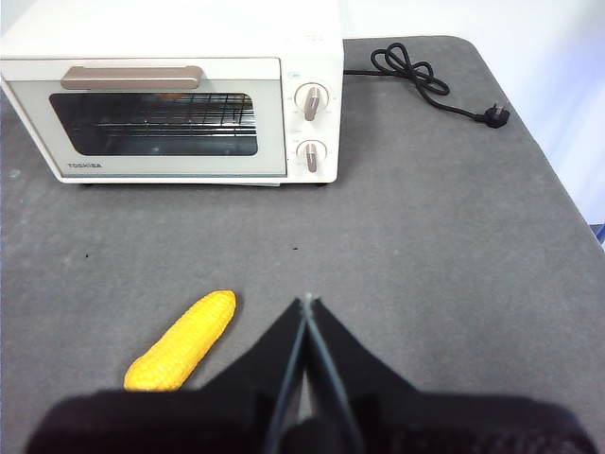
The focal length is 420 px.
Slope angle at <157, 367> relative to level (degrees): 5 degrees
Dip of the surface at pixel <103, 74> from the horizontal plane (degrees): 6 degrees
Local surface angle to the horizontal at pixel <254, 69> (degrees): 87 degrees
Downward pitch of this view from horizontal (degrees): 50 degrees
